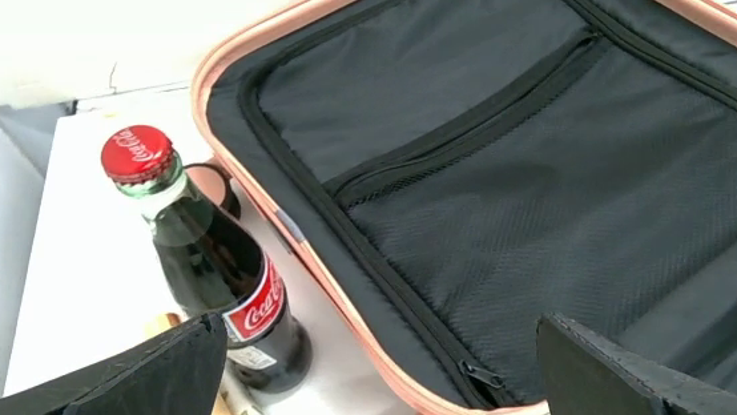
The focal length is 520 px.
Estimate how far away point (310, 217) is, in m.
0.37
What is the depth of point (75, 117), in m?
0.55
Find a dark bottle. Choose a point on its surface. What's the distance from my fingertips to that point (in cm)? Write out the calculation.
Where the fingertips would meet: at (378, 322), depth ≈ 14.9 cm
Dark bottle: at (218, 270), depth ≈ 26.1 cm
Ahead = object depth − fingertip depth = 26.1 − 14.9 = 11.2 cm
Right of the fingertips ≈ -8.5 cm
Down from the fingertips ≈ -1.4 cm
Straight-line distance = √(ahead² + right² + down²) = √(11.2² + (-8.5)² + (-1.4)²) = 14.1 cm
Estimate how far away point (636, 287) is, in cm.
33.4
